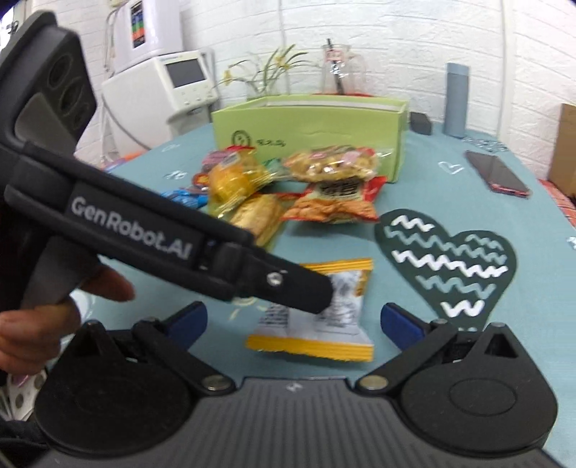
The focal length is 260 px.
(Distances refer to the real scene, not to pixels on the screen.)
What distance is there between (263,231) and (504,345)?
20.0 cm

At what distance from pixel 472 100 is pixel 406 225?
644 mm

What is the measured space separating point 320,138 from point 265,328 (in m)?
0.26

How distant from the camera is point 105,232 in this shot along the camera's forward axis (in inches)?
2.21

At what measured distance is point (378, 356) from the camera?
147 mm

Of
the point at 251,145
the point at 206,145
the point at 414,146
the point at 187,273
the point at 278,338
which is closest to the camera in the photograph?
the point at 187,273

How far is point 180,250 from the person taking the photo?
64 mm

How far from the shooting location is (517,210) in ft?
0.86

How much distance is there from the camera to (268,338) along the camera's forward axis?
143mm

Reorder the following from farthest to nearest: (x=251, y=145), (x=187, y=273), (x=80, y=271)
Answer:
1. (x=251, y=145)
2. (x=80, y=271)
3. (x=187, y=273)

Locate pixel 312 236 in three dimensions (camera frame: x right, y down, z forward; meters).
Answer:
(0.014, -0.003, 0.248)

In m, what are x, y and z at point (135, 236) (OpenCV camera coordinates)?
(-0.041, -0.001, 0.059)

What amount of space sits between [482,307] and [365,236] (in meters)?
0.12

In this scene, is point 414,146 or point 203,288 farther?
point 414,146

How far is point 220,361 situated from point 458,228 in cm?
24.8

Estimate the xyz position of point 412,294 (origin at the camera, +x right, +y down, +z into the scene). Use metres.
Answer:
(0.084, 0.040, 0.182)

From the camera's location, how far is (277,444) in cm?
3.8

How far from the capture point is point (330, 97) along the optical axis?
440 mm

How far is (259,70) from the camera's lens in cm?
78.1

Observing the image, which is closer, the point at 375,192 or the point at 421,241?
the point at 421,241

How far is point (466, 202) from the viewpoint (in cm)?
28.3

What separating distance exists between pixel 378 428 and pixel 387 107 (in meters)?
0.47

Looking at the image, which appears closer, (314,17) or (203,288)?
(203,288)
